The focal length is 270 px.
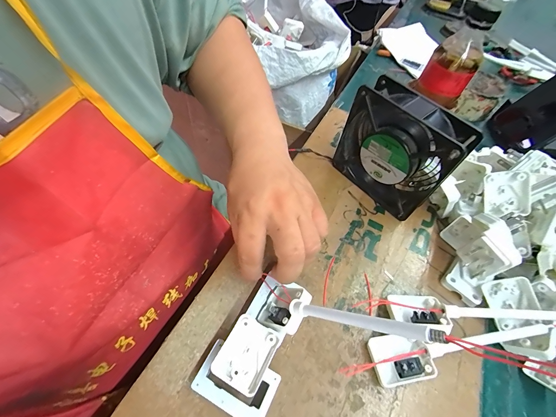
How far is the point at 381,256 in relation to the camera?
29.8 cm

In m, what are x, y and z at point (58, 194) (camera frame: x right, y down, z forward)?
(-0.127, -0.008, 0.154)

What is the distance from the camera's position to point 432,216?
0.335 m

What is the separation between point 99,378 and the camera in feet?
0.829

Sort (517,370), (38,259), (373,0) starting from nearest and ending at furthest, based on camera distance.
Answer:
(38,259), (517,370), (373,0)

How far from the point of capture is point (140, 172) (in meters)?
0.217

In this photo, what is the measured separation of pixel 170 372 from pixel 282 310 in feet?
0.348

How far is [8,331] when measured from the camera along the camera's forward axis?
0.581ft

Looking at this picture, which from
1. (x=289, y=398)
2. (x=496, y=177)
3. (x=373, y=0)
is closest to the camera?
(x=289, y=398)

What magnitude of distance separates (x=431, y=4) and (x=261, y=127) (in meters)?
0.782

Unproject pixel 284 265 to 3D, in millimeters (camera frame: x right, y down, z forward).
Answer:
(5, 45, 212)

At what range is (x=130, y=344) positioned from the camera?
25.8 cm

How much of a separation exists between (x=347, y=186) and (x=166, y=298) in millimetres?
250

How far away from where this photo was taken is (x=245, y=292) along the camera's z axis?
0.869 feet

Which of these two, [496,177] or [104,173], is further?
[496,177]

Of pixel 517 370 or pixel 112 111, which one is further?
pixel 517 370

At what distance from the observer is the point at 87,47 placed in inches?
6.58

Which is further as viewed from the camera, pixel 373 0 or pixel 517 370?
pixel 373 0

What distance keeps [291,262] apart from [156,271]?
135 mm

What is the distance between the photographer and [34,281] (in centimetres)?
17.4

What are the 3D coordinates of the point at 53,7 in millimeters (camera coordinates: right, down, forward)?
(-125, -112, 149)

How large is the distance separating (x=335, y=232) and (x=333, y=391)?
0.503 feet

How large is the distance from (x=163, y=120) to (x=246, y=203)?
4.27 inches
